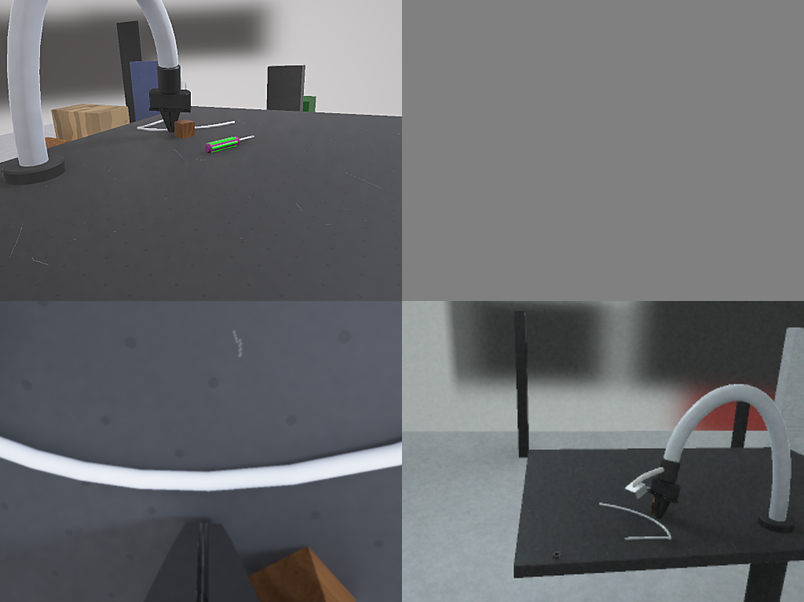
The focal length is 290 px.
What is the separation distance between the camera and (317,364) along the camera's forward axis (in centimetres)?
7.9

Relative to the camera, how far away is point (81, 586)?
126mm

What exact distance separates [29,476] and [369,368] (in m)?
0.114

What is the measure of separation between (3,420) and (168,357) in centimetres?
5.9

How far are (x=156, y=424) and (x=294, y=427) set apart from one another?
0.042 metres

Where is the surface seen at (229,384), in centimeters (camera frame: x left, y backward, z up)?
(-0.8, -8.3, 1.9)

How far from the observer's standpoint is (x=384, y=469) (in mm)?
90

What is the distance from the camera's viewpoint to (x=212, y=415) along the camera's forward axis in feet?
0.288

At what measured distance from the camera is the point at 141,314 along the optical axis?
7.7cm

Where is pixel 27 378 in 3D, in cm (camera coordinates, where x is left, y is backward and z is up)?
(5.2, -8.8, 2.2)

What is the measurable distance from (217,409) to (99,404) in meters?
0.036

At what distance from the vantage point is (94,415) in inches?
3.59

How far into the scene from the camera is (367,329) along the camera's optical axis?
7.4 centimetres

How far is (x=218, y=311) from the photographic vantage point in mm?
75

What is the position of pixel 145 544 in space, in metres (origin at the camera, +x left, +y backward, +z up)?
(0.021, -0.112, -0.036)

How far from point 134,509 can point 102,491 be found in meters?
0.013

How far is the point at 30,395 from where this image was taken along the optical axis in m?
0.090
